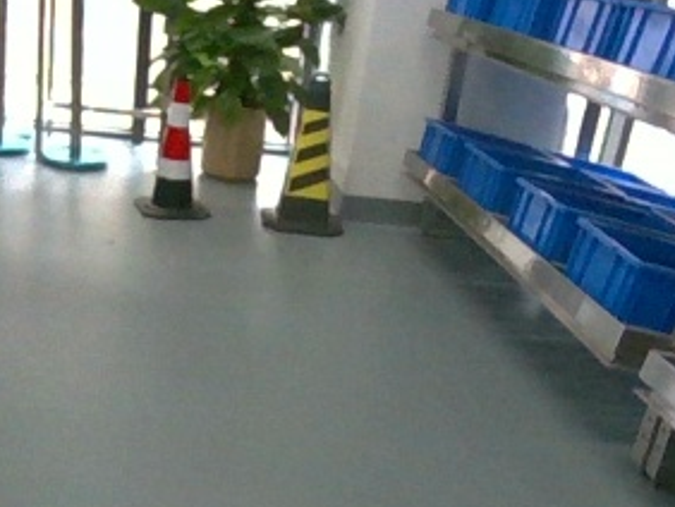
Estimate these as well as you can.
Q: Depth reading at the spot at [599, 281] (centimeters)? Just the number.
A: 258
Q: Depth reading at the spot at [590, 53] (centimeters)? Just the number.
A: 279
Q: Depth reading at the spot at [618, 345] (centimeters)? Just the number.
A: 239
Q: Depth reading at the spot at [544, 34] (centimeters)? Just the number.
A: 317
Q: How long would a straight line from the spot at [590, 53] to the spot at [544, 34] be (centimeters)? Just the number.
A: 40
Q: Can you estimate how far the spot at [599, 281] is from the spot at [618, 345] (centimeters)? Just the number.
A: 24
